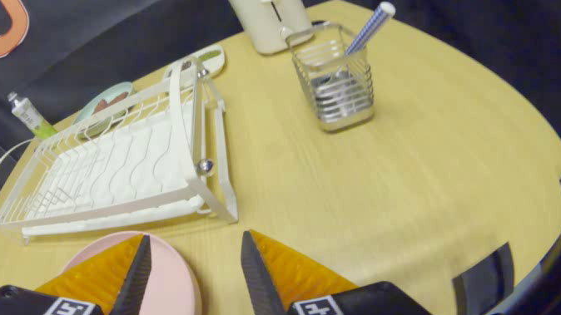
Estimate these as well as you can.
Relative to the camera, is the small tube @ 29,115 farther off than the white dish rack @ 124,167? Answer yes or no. yes
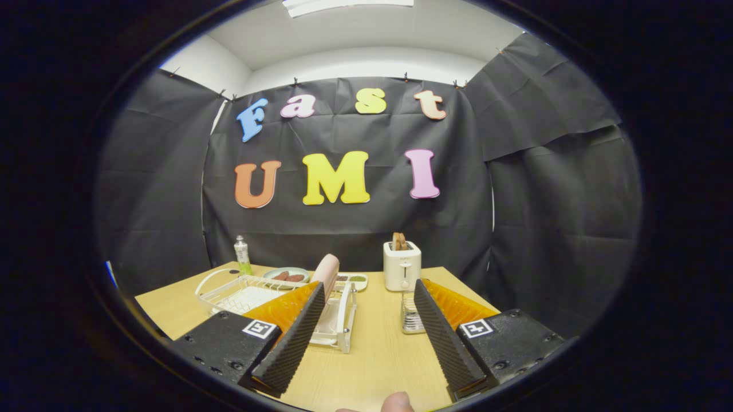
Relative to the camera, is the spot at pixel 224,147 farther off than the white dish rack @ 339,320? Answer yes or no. yes
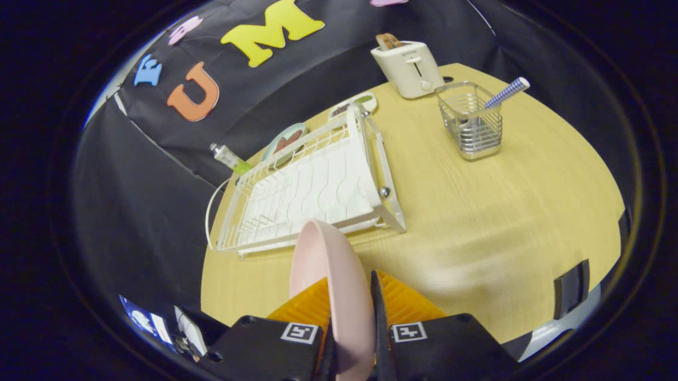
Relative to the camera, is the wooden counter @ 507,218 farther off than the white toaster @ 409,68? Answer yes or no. no
